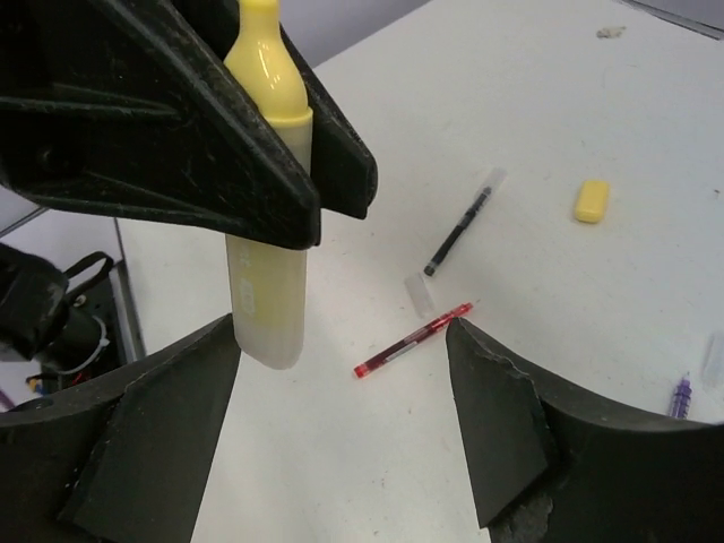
pixel <404, 522> further from lens than pixel <557, 485>
Reply YES or NO. -> YES
Depth-wise, which is further back, pixel <563, 229> or pixel <136, 321>? -> It's pixel <136, 321>.
how far between pixel <136, 321> and pixel <468, 149> -> About 415 millimetres apart.
Tell me the distance from the viewpoint to pixel <356, 112>. -> Depth: 580 millimetres.
Is pixel <468, 149> less than 700 millimetres away from where the picture was taken? Reply YES or NO. -> YES
Range to pixel <339, 274>? -> Its depth is about 446 millimetres.
